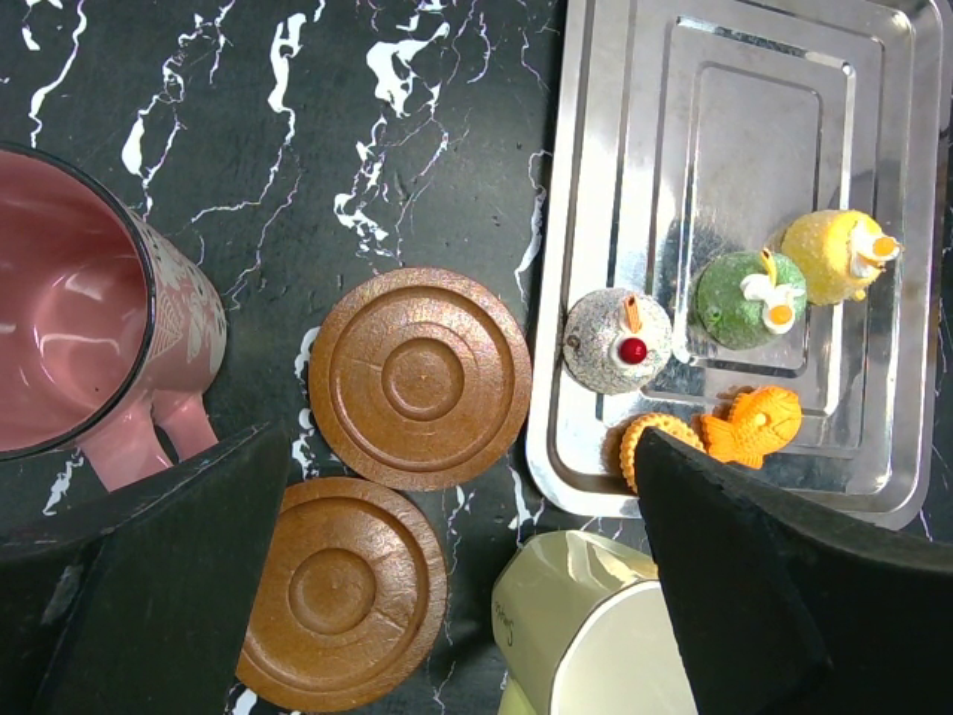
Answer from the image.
Is the tray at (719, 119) positioned less than 430 millimetres from the arm's fingertips? yes
